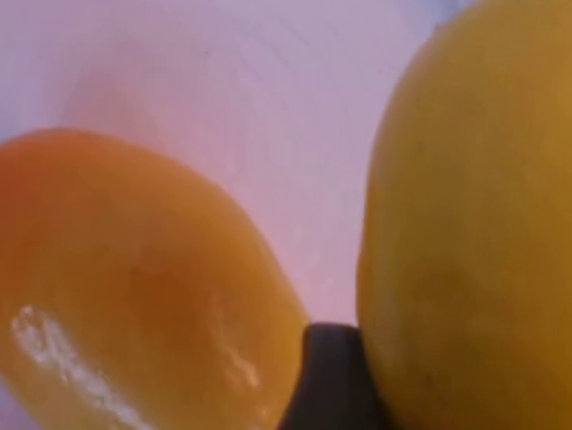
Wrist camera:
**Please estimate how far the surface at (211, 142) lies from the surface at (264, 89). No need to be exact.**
2 cm

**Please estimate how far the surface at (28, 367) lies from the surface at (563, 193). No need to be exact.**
15 cm

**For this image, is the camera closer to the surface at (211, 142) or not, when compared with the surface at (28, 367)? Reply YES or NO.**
NO

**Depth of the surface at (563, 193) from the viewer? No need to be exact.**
8 cm

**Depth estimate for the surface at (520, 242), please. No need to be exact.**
8 cm

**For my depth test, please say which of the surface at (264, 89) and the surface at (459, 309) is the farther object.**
the surface at (264, 89)

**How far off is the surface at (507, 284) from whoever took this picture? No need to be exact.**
8 cm

